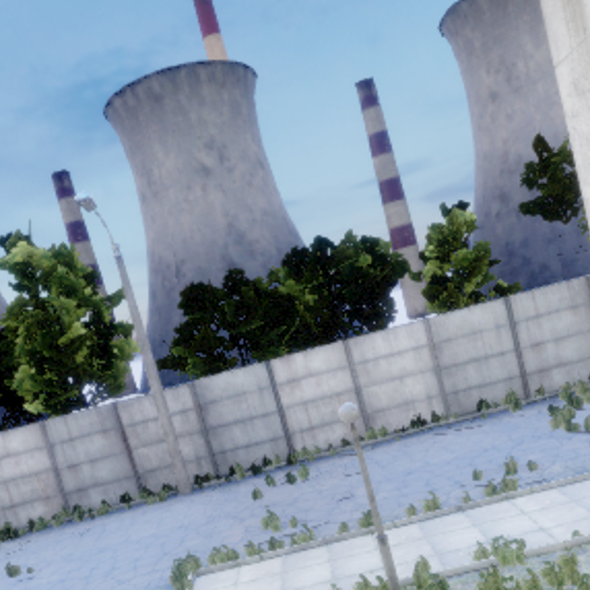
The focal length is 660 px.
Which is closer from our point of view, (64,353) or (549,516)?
(549,516)

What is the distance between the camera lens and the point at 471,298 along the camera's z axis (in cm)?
3007

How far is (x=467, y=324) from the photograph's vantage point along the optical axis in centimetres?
2372

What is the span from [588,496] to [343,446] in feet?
36.9

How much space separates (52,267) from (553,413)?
1842 centimetres

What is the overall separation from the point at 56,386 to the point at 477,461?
1543 cm

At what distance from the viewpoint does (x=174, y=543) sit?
54.9 ft

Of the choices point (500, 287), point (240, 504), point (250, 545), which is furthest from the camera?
point (500, 287)

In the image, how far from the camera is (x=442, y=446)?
19953mm

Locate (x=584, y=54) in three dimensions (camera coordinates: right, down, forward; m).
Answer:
(2.68, -2.15, 6.68)

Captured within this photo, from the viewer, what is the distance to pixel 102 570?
16.0m

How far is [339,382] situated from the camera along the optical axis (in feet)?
77.9

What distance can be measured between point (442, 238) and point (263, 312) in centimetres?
858

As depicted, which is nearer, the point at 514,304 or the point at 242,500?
the point at 242,500

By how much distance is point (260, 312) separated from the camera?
25692 millimetres

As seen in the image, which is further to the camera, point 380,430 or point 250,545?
point 380,430

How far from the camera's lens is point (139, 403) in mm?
23480

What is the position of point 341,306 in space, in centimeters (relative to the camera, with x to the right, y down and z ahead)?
(211, 78, 3115)

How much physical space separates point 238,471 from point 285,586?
10.7 metres

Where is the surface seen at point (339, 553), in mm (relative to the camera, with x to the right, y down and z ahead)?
(914, 5434, 13083)

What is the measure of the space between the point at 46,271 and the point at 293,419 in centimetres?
1089

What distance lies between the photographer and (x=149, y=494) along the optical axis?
23.3m

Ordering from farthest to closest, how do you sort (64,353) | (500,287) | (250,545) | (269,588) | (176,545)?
(500,287)
(64,353)
(176,545)
(250,545)
(269,588)
